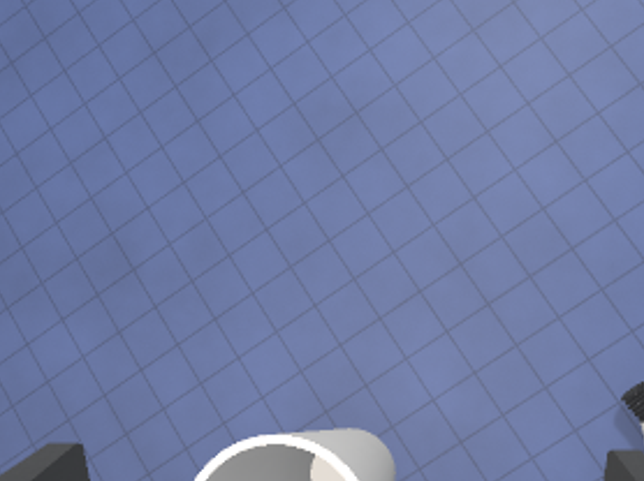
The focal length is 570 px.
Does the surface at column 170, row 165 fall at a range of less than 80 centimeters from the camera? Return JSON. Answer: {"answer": true}
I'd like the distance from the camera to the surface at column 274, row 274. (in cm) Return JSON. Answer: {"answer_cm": 31.7}
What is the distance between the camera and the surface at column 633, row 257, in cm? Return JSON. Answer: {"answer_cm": 26.8}
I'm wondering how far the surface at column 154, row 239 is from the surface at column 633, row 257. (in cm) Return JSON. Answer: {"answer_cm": 26.0}
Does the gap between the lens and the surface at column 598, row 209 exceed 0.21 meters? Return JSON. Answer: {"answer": true}
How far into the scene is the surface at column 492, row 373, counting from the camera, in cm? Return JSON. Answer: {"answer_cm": 27.4}
